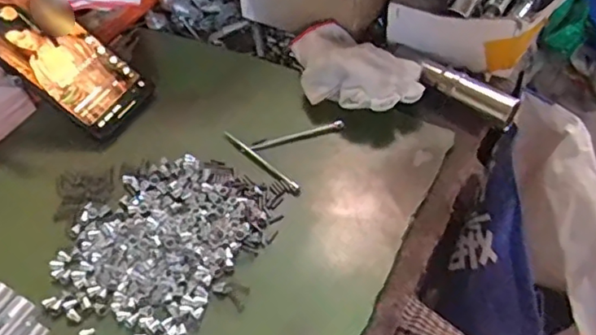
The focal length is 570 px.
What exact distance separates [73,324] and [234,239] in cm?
12.2

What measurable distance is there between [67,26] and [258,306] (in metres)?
0.303

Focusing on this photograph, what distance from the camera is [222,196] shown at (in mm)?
447

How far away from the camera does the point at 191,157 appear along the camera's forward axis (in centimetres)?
47.6

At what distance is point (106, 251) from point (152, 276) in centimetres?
4.4

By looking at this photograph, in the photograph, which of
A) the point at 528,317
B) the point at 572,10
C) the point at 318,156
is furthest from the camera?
the point at 572,10

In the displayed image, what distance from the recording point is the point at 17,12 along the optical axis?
490 millimetres

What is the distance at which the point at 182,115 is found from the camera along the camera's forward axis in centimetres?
50.8

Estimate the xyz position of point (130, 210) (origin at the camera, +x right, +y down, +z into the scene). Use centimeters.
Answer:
(-13.0, 3.3, 44.7)

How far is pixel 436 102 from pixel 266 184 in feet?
0.548

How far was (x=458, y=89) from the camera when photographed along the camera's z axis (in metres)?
0.491

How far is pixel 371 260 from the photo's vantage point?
1.350 feet

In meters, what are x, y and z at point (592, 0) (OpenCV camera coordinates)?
(0.460, -0.262, 0.864)

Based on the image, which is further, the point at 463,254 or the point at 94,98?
the point at 463,254

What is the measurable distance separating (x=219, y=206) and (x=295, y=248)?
0.067m

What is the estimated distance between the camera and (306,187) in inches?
17.87

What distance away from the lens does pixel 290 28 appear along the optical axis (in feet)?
1.856

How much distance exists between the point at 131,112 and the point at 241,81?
0.337 feet

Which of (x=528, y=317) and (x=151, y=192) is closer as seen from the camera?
(x=151, y=192)

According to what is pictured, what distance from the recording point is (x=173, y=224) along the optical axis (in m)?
0.431

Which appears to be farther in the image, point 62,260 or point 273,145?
point 273,145

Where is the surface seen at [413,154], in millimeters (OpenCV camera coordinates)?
(96, -11, 467)

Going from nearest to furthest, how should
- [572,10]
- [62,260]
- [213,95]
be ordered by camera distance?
[62,260]
[213,95]
[572,10]
